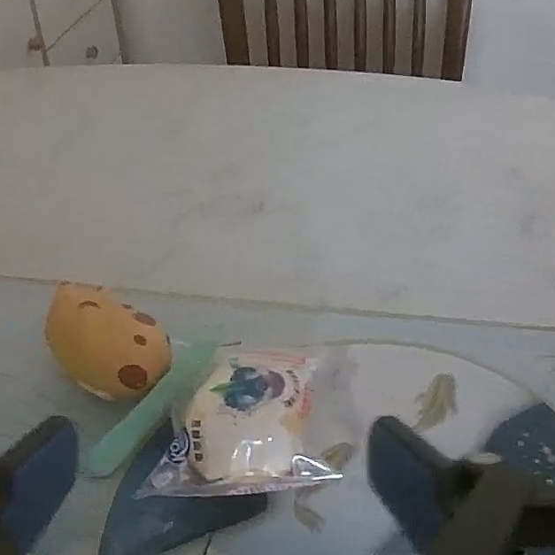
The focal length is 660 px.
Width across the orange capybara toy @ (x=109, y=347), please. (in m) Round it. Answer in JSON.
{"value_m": 0.05}
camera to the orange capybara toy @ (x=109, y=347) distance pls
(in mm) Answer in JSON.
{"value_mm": 314}
